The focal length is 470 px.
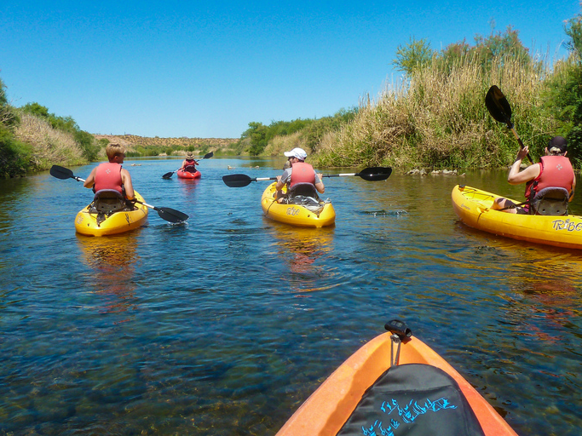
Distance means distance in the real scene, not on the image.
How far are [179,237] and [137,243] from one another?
2.37 ft

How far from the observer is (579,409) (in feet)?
8.88

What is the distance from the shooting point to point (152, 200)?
13516 mm

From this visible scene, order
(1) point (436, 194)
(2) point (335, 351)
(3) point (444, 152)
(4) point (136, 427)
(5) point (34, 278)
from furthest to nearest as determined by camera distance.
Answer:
(3) point (444, 152) > (1) point (436, 194) > (5) point (34, 278) > (2) point (335, 351) > (4) point (136, 427)

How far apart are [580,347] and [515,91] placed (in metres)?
18.0

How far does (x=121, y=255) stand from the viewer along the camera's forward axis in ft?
21.8

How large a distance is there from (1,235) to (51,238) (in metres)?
1.04

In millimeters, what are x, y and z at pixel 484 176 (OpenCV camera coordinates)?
(7081, -1512, 17033)

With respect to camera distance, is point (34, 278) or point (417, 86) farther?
point (417, 86)

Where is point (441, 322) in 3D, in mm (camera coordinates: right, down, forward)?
(1287, 890, 3977)

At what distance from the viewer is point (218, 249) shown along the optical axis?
6954 mm

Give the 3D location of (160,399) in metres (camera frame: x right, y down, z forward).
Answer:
(-0.80, 1.12, 2.92)

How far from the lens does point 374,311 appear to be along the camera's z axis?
428 centimetres

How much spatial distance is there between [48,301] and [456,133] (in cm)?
1849

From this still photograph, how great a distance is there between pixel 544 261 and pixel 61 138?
132ft

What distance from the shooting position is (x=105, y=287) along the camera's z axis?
5.15 m

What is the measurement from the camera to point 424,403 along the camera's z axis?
213 centimetres

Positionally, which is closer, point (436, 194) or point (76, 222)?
point (76, 222)

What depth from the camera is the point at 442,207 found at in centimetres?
1046

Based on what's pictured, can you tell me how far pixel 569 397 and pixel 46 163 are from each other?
109 feet

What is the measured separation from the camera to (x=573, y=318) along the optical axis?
399 centimetres

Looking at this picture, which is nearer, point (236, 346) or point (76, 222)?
point (236, 346)

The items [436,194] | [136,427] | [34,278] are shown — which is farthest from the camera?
[436,194]
